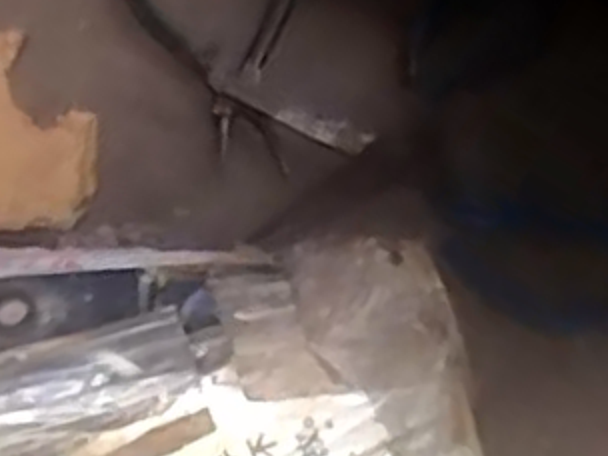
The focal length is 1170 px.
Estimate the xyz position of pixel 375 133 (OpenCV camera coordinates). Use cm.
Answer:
(3.4, -4.6, 56.3)

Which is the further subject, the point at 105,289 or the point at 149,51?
the point at 149,51

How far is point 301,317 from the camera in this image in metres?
0.305

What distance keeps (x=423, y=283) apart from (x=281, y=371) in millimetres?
52

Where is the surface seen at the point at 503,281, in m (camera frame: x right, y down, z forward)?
(0.090, 0.024, 0.542)

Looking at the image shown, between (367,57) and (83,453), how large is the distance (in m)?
0.348

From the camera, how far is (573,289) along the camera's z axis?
53.2 cm

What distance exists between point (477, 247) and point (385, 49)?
119 millimetres

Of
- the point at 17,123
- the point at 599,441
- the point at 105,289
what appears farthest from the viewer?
the point at 17,123

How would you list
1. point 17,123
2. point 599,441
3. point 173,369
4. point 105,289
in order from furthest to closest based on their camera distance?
point 17,123 > point 599,441 > point 105,289 > point 173,369

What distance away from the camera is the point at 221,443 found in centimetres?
29.5

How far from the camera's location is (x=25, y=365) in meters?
0.298

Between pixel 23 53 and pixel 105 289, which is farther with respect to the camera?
pixel 23 53

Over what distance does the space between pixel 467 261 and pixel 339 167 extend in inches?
3.02

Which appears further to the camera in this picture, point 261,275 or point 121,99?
point 121,99

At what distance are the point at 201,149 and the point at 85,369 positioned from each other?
28.3 cm

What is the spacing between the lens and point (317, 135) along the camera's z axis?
1.841 feet

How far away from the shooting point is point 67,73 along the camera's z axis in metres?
0.583

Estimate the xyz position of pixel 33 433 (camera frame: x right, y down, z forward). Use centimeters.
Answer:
(-6.8, 5.1, 29.1)

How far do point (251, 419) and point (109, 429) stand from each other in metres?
0.036

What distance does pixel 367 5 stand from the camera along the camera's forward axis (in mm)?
615

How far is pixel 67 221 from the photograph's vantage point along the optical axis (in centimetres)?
53.8

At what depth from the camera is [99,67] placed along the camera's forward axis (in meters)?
0.588
